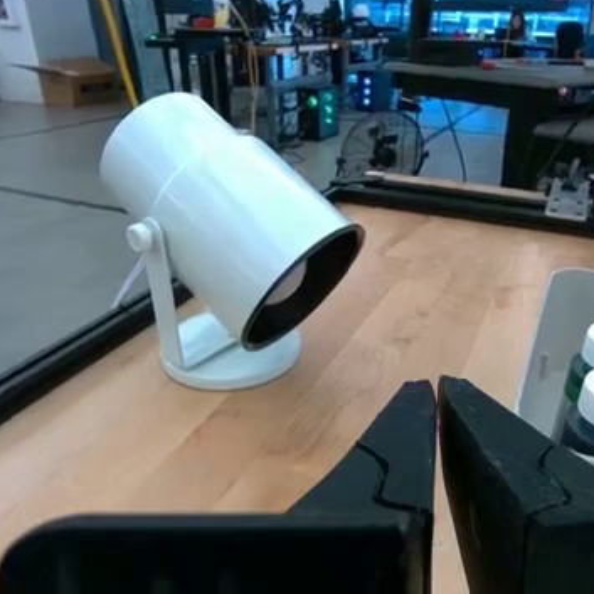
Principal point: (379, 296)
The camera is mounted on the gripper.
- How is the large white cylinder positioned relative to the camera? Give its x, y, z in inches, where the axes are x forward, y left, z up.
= (12.6, 2.7, 1.3)
